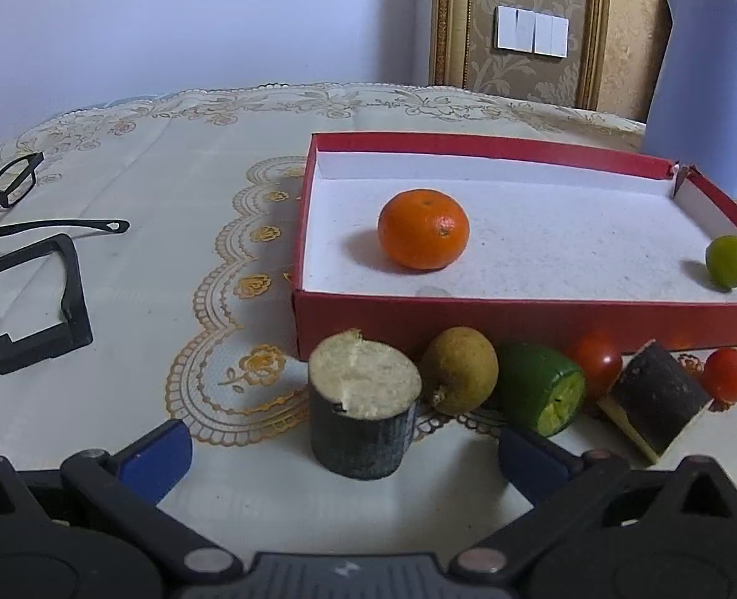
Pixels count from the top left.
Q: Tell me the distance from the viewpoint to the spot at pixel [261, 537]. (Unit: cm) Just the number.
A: 12.2
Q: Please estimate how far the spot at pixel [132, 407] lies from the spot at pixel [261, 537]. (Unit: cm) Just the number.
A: 7.4
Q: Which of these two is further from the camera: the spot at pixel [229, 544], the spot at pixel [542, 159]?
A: spot at pixel [542, 159]
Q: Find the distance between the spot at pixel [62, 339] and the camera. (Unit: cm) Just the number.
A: 17.5
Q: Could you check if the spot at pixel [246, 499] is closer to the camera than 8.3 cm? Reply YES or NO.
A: NO
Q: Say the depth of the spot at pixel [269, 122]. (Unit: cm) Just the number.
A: 44.3
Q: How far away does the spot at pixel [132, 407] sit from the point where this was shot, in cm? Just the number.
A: 15.8
